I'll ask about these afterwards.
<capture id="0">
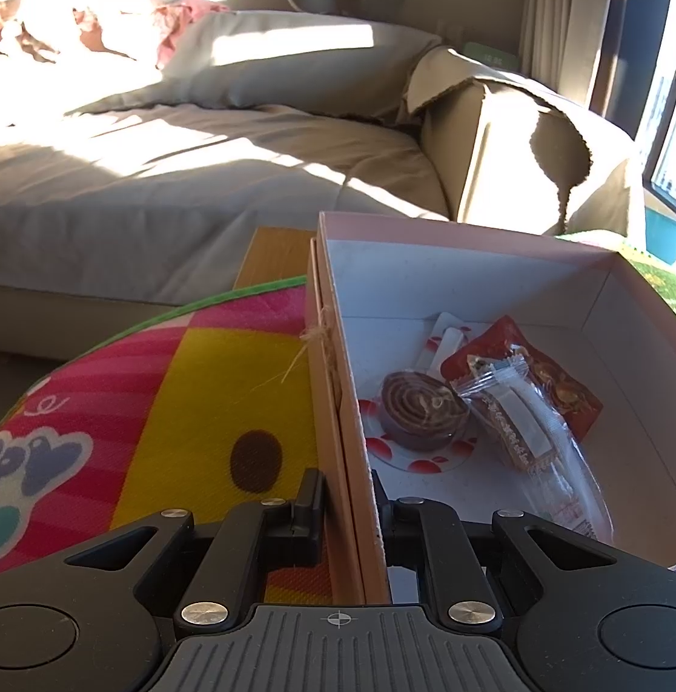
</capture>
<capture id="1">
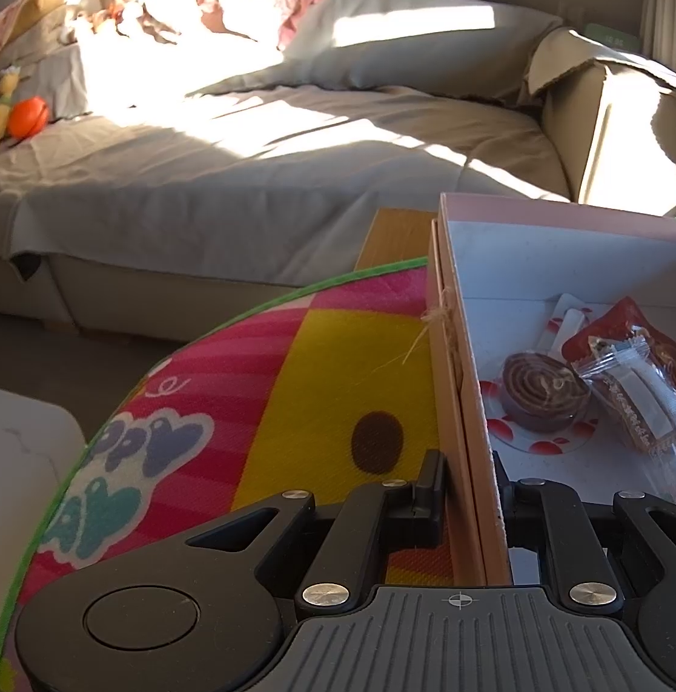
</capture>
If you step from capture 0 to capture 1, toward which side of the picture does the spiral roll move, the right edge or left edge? right edge
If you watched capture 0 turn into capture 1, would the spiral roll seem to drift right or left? right
